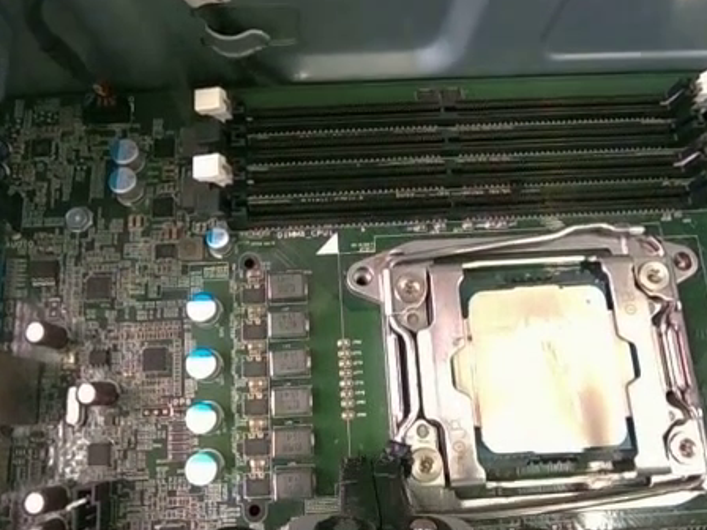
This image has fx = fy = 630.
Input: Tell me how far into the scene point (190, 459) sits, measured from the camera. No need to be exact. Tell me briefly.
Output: 16 cm from the camera.
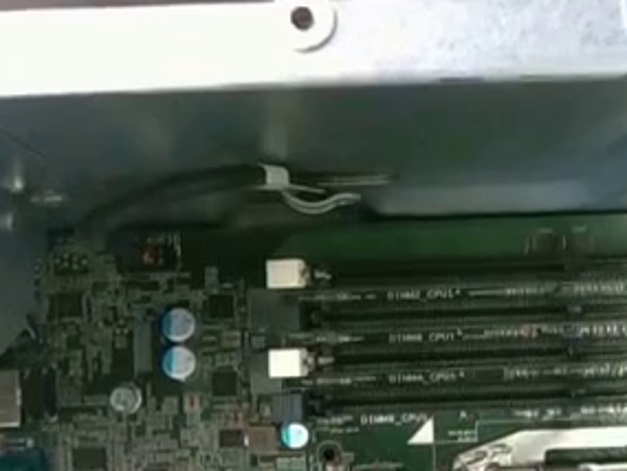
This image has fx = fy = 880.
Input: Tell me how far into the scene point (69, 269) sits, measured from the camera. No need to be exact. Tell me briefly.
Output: 22 cm from the camera.
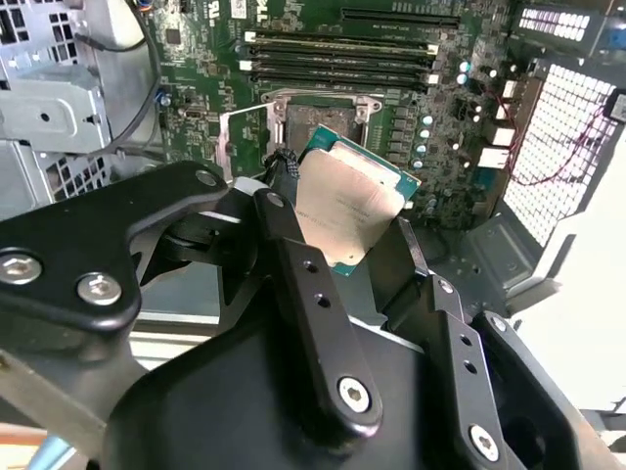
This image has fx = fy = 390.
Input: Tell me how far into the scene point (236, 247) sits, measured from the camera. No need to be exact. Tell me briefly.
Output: 11 cm from the camera.
